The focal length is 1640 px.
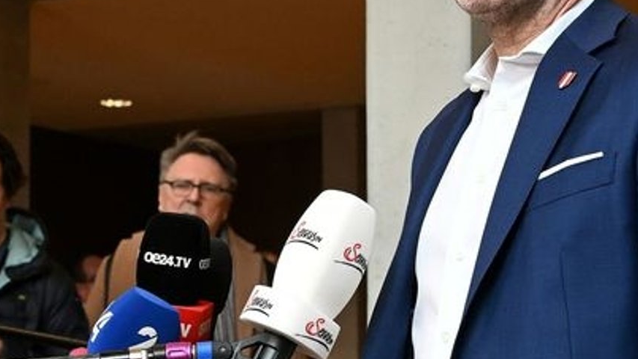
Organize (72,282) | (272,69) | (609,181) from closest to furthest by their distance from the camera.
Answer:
(609,181) → (72,282) → (272,69)

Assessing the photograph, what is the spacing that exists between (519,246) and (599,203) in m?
0.09

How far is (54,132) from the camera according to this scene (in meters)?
13.7

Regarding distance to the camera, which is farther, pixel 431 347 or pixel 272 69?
pixel 272 69

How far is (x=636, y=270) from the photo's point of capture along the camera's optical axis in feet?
4.87

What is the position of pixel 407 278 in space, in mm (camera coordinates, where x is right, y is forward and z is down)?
(93, 1720, 104)

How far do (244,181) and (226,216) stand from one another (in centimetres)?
1012

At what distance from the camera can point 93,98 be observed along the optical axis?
470 inches

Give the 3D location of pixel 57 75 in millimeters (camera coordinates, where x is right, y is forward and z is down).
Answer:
(-1723, 11027, -690)

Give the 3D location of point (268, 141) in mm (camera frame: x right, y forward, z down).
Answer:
(-433, 14142, -324)

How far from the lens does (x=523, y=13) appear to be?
5.57 ft

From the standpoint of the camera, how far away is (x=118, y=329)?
161 centimetres

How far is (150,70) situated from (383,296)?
9259mm

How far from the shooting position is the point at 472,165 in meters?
1.70

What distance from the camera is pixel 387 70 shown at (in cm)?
342

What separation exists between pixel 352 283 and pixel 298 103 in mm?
10513

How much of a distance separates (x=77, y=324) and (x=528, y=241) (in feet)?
8.73

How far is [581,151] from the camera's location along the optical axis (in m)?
1.54

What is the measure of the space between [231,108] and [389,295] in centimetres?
1080

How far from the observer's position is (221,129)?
531 inches

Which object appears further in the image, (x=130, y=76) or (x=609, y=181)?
(x=130, y=76)

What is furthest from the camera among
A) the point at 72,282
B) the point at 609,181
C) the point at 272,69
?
the point at 272,69
